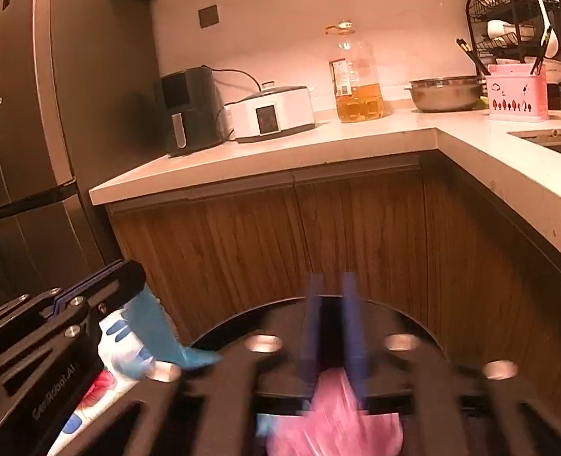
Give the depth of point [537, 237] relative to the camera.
About 26.6 centimetres.
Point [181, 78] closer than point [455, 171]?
No.
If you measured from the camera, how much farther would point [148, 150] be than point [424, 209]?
About 46.9 centimetres.
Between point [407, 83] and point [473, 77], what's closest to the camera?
Point [473, 77].
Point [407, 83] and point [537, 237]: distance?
About 98.5 centimetres.
